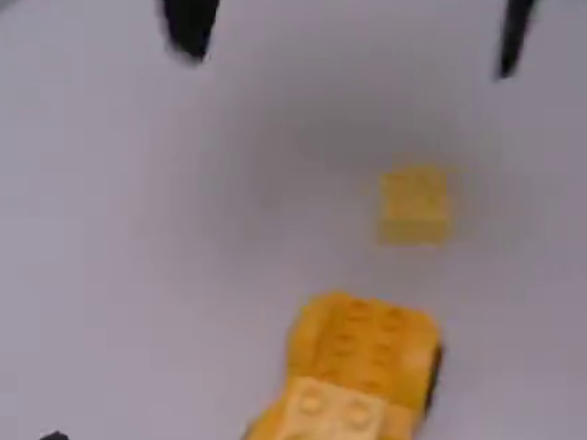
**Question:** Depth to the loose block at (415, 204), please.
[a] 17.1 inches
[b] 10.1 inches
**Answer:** [b] 10.1 inches

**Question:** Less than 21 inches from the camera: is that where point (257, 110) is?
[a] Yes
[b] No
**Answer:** [a] Yes

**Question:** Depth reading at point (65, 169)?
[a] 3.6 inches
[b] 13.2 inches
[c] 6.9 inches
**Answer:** [b] 13.2 inches

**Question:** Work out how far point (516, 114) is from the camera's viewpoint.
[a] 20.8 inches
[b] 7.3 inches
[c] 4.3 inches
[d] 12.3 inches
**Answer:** [d] 12.3 inches

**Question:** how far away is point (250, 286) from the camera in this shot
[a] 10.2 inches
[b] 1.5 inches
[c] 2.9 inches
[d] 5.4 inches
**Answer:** [a] 10.2 inches

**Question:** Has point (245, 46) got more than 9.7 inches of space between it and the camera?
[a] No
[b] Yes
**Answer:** [b] Yes

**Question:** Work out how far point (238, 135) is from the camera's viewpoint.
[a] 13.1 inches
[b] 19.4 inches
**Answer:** [a] 13.1 inches

